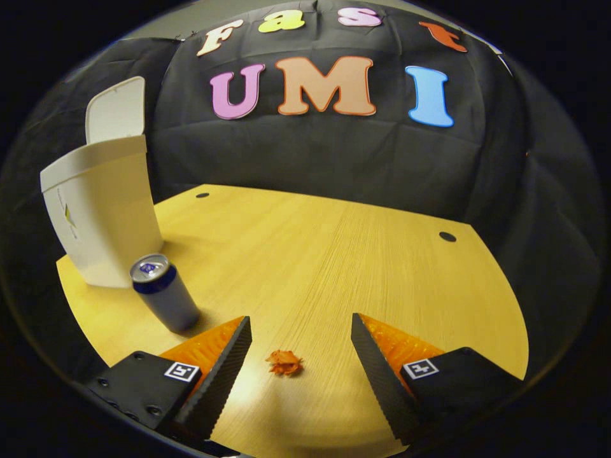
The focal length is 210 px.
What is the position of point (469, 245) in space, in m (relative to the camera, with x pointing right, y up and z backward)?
(0.496, -0.041, -0.490)

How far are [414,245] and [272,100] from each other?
0.810 metres

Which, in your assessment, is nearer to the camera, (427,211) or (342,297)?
(342,297)

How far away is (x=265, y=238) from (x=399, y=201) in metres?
0.554

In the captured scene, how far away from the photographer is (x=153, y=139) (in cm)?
99.8

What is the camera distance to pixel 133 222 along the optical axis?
11.61 inches

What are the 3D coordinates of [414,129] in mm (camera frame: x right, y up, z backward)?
(392, 418, -609)

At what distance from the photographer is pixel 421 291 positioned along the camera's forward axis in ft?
1.058

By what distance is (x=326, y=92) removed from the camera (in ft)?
2.128

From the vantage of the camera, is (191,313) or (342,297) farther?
(342,297)

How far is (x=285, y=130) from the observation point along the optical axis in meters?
0.771

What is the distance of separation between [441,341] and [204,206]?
775mm

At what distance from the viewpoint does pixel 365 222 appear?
0.597 meters

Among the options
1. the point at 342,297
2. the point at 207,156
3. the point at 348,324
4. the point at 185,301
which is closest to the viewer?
the point at 185,301

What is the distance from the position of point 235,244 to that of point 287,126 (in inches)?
23.94

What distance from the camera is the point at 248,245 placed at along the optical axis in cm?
44.7

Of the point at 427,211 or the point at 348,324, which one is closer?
the point at 348,324

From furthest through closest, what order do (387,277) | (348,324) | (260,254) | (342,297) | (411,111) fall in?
(411,111) > (260,254) > (387,277) > (342,297) > (348,324)

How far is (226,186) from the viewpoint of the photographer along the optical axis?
95.7 cm

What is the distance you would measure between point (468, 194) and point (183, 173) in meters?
1.394

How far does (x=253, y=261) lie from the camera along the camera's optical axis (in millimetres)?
391

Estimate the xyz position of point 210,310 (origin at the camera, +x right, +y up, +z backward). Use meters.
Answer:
(-0.140, -0.134, -0.267)

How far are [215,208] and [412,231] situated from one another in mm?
628
